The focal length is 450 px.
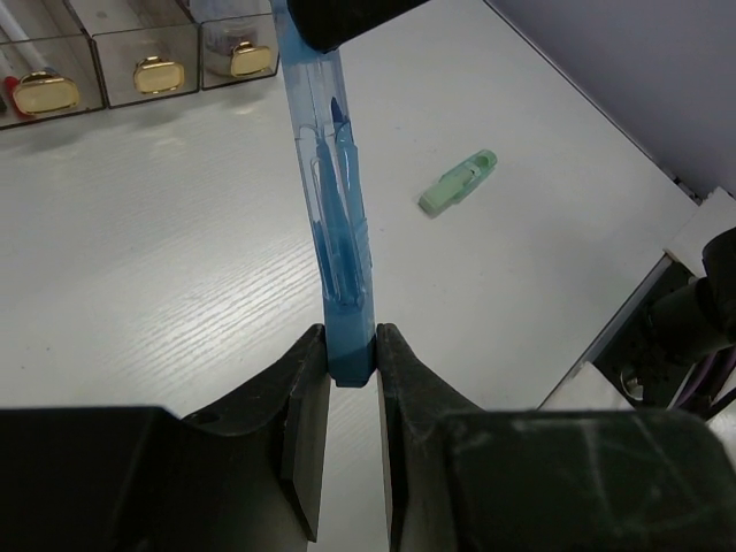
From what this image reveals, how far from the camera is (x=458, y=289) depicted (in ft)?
1.286

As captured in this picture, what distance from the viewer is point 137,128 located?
1.190ft

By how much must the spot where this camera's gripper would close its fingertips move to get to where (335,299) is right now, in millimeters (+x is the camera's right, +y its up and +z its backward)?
(-4, 12, 24)

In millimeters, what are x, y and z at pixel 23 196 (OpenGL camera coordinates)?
(-241, 60, -309)

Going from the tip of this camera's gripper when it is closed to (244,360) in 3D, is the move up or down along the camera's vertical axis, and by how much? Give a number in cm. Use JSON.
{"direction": "down", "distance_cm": 3.7}

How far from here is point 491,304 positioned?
1.297ft

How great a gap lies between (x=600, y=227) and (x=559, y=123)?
6.08 inches

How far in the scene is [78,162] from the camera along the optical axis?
0.333m

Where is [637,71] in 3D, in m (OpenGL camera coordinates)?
(0.355, 0.280, -0.593)

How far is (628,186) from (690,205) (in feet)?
0.327

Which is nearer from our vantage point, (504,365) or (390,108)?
(504,365)

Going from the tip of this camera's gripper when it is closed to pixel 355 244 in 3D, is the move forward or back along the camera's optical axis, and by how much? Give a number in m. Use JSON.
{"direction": "back", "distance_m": 0.027}

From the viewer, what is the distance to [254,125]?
40.2 centimetres

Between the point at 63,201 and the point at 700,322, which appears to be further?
the point at 700,322

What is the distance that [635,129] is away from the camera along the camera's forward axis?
0.628 m

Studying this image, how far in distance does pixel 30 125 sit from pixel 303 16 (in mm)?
344

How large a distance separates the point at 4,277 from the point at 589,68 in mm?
713

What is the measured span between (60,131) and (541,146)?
1.562ft

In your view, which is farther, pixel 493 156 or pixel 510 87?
pixel 510 87

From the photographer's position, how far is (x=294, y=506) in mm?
63

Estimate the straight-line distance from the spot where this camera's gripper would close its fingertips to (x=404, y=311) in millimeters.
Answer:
217

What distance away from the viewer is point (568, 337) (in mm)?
406

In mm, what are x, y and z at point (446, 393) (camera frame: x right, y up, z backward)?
(14, -21, -83)

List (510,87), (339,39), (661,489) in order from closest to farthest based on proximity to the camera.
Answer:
1. (661,489)
2. (339,39)
3. (510,87)

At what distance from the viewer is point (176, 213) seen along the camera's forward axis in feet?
1.115

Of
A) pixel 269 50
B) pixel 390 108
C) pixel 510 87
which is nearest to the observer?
pixel 269 50

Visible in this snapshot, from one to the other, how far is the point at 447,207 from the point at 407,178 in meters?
0.047
